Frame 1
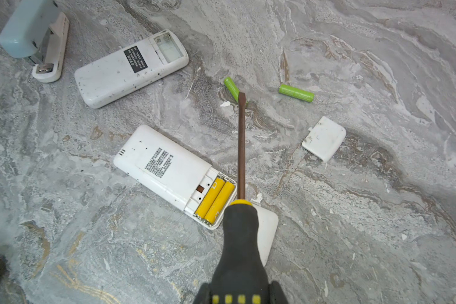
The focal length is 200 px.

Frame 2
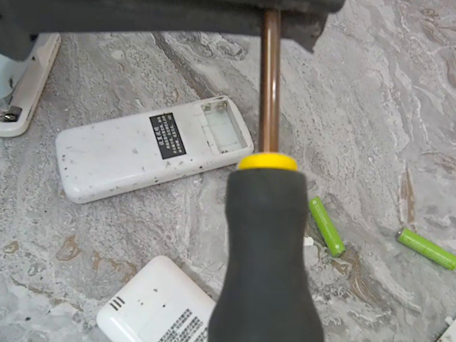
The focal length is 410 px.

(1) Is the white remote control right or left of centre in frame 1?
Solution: Left
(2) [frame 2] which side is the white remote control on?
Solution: Left
